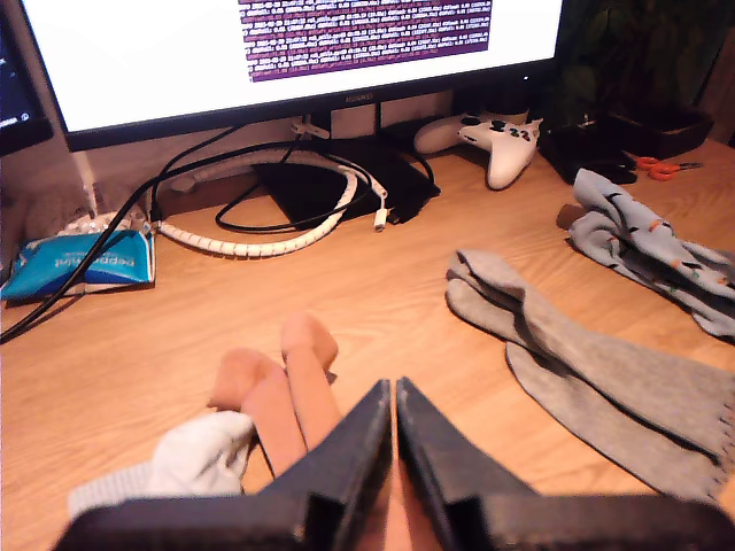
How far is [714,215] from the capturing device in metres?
0.585

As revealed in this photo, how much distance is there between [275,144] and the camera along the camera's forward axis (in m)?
0.626

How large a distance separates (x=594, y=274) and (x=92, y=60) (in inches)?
18.59

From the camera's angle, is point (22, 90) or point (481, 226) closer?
point (22, 90)

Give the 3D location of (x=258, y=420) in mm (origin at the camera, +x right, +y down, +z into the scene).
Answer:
(-70, 84, 314)

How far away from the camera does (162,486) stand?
269 mm

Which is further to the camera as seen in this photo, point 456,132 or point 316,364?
point 456,132

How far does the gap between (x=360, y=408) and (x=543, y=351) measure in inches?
12.78

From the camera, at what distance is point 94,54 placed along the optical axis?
41.3 cm

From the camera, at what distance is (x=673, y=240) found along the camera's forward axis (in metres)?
0.452

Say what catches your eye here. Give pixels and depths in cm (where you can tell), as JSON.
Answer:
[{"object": "pink socks", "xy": [288, 392], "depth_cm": 33.0}, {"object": "white sock", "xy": [196, 460], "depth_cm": 28.0}, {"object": "monitor stand", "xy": [332, 177], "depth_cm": 61.0}, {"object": "white coiled cable", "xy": [263, 249]}]

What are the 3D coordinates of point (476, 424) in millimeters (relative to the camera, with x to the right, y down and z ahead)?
(69, 98, 357)

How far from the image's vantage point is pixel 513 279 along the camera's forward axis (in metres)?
0.428

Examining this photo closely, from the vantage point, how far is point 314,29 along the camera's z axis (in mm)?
482

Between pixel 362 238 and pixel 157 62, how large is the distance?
0.787 ft

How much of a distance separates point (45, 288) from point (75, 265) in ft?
0.096

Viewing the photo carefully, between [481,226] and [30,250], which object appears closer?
[30,250]

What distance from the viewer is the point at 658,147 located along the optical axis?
0.676m
